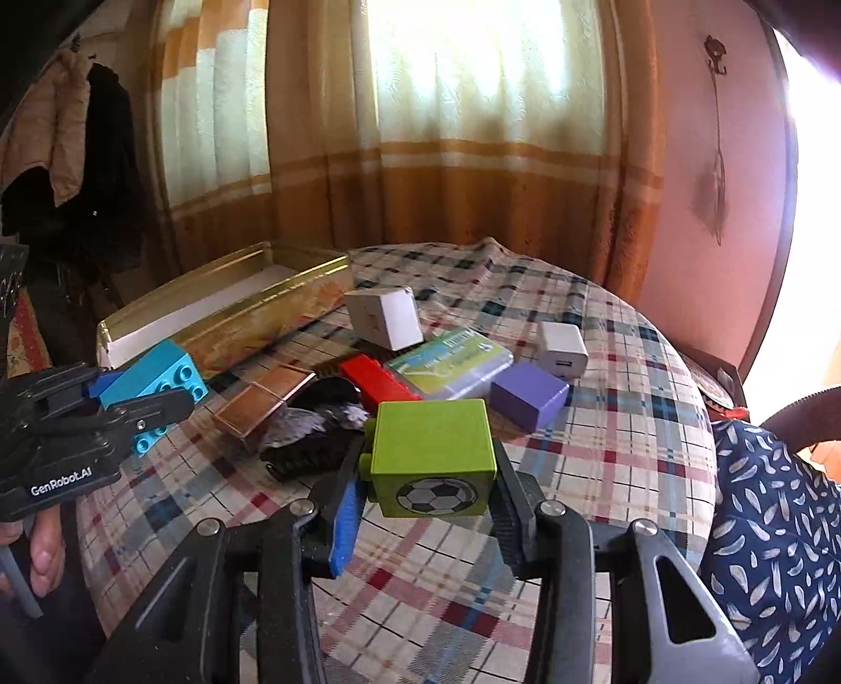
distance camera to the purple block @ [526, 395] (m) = 0.189
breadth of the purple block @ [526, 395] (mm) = 45
